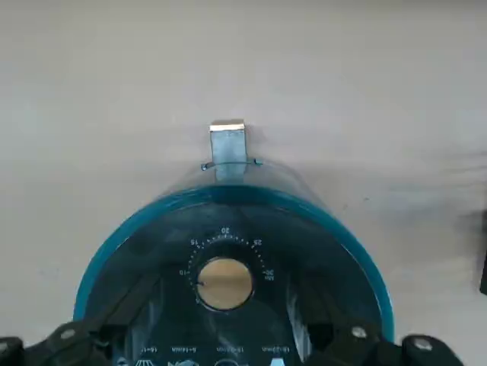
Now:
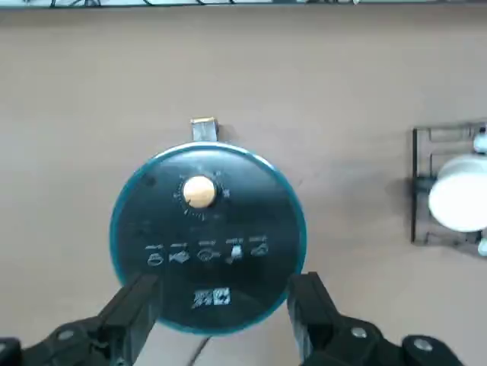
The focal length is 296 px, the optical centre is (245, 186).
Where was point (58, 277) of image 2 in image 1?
[35, 302]
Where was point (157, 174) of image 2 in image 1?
[153, 237]
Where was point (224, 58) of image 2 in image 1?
[257, 35]
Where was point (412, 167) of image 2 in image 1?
out of view
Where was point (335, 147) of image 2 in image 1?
[395, 164]
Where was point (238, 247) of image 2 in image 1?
[280, 359]
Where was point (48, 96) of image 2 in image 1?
[22, 74]
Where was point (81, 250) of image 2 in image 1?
[63, 271]
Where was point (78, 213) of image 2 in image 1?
[60, 226]
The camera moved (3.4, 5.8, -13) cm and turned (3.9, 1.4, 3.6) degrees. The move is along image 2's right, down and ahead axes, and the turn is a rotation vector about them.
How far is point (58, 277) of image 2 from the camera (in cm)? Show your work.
In image 1: (35, 302)
Lens distortion: small
Corrected for the turn = (35, 302) rotated by (-3.9, -1.4, -3.6) degrees = (26, 342)
Parallax in y = 342 - 277 = 65 px
Pixels from centre = 342 - 186 = 156 px
Depth = (focal length * move down - pixels from centre * move ahead) / parallax = (296 * 5.8 - 156 * (-13)) / 65 = (1716.8 - (-2028)) / 65 = 3744.8 / 65 = 57.6 cm
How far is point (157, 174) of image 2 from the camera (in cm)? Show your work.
In image 1: (153, 237)
Lens distortion: small
Corrected for the turn = (153, 237) rotated by (-3.9, -1.4, -3.6) degrees = (148, 265)
Parallax in y = 265 - 174 = 91 px
Pixels from centre = 265 - 186 = 79 px
Depth = (focal length * move down - pixels from centre * move ahead) / parallax = (296 * 5.8 - 79 * (-13)) / 91 = (1716.8 - (-1027)) / 91 = 2743.8 / 91 = 30.2 cm
